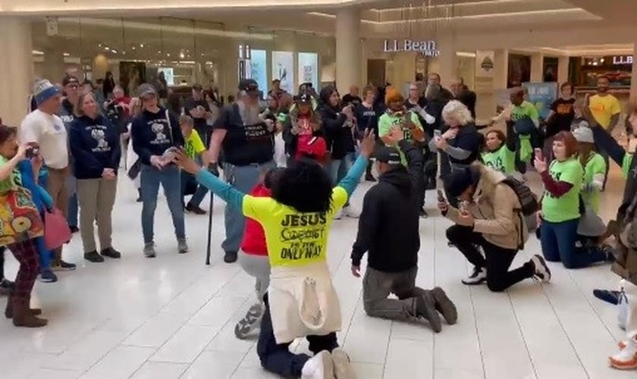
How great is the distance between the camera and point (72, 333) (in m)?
4.16

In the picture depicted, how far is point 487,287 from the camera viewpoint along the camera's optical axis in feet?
16.6

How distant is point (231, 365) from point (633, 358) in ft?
7.26

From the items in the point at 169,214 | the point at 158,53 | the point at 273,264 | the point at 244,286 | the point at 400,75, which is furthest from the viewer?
the point at 400,75

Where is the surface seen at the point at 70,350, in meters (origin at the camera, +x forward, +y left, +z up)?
(3.90, 1.47, -0.95)

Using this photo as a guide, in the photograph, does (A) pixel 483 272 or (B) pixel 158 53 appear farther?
(B) pixel 158 53

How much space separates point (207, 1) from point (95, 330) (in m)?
10.9

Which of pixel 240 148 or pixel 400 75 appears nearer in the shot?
pixel 240 148

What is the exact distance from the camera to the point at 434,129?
344 inches

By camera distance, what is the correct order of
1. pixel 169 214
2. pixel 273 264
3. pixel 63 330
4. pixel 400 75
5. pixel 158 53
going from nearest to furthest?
pixel 273 264 < pixel 63 330 < pixel 169 214 < pixel 158 53 < pixel 400 75

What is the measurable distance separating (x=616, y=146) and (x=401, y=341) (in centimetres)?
188

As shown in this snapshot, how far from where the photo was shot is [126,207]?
27.5ft

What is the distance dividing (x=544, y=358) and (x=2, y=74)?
1506 centimetres

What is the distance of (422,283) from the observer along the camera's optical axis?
206 inches

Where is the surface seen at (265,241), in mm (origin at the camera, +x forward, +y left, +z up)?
(3754, 305, -296)

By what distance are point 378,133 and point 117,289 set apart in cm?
377

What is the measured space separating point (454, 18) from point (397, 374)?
15.8 metres

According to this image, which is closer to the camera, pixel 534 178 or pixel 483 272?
pixel 483 272

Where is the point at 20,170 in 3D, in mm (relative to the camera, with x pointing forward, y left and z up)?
(4281, 1935, 126)

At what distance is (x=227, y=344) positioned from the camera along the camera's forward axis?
398 cm

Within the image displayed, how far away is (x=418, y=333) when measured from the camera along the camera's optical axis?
13.6ft

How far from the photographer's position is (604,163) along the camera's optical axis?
5.96 meters

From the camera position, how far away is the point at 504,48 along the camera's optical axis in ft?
65.0
